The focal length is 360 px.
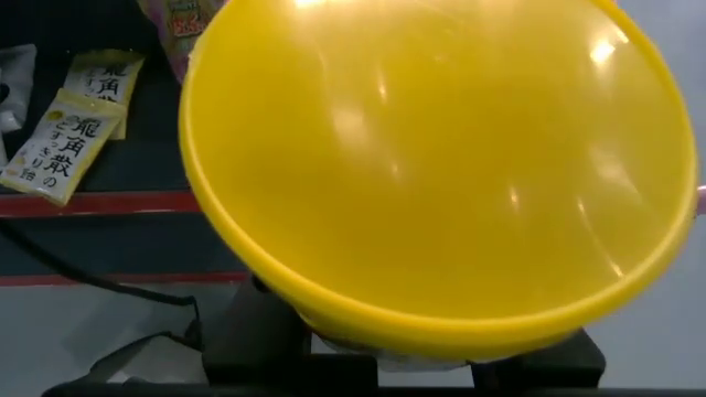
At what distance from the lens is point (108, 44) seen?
2.229ft

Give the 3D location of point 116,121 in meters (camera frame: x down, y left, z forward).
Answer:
(-0.134, 0.401, 0.622)

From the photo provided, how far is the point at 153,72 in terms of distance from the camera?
686 mm

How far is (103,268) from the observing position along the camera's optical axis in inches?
37.59

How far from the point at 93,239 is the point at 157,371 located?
0.46 metres

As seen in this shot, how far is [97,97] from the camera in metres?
0.64

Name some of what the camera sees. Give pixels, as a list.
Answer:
- yellow lid (442, 154)

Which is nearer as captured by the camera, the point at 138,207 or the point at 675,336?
the point at 138,207

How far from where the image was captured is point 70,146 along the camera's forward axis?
23.63 inches

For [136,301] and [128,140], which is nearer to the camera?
[128,140]

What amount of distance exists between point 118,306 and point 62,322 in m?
0.15

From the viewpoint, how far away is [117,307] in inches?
39.53

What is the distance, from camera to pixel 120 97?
643 mm

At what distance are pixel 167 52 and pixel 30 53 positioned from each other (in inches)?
11.86

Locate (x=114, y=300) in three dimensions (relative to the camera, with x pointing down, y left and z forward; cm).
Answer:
(27.9, 65.6, 100.9)

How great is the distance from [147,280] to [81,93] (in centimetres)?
52.0

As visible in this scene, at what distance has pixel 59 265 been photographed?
0.97m
